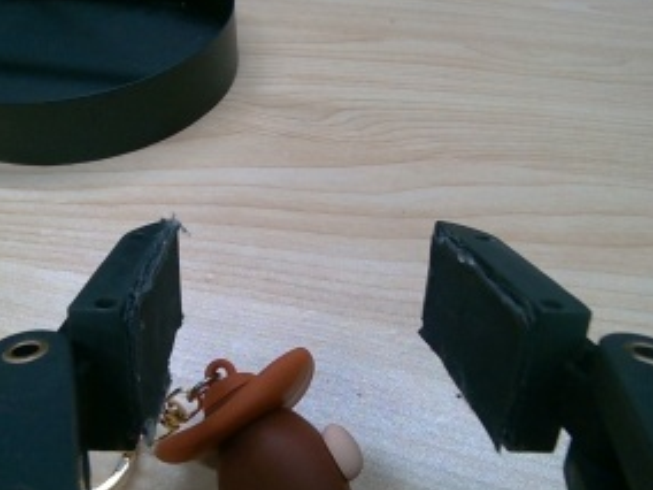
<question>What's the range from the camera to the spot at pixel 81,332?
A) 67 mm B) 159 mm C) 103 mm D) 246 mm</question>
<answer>A</answer>
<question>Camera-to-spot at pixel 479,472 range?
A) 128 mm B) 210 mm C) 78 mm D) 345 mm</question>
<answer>A</answer>
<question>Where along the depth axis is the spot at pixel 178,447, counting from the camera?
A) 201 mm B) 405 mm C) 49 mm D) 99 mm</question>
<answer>D</answer>
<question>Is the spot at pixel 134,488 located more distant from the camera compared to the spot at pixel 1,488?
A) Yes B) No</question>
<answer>A</answer>
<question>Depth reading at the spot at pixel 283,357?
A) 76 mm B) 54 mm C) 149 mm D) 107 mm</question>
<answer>D</answer>
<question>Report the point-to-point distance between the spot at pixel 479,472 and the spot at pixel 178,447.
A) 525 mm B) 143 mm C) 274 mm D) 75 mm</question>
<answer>D</answer>
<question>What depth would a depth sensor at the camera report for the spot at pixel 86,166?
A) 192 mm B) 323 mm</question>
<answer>A</answer>
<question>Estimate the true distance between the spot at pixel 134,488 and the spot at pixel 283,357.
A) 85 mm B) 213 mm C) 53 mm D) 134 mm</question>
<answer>C</answer>
